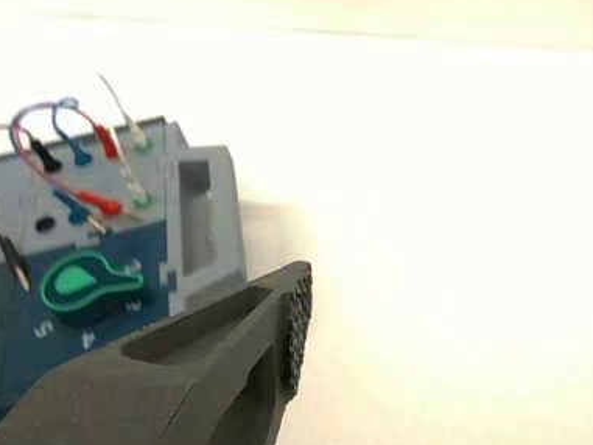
Tell me how far into the scene the point at (312, 35) sits, measured from the camera. Report lengths in mm. Roughly is fine.

730

whether the point at (562, 353) is farther from the viewer than the point at (237, 38)

no

For my depth test, please say which of the point at (64, 316) and the point at (276, 193) is the farther object.

point at (276, 193)

Is the gap between the camera and the point at (438, 444) smaller than 850 millimetres?

yes

camera to the point at (407, 310) distance pls
Report lengths in mm. Roughly is fine.

501

Tell me the distance between the point at (237, 38) and the point at (312, 35). Report lengths in mm. Roughly is fine.

85

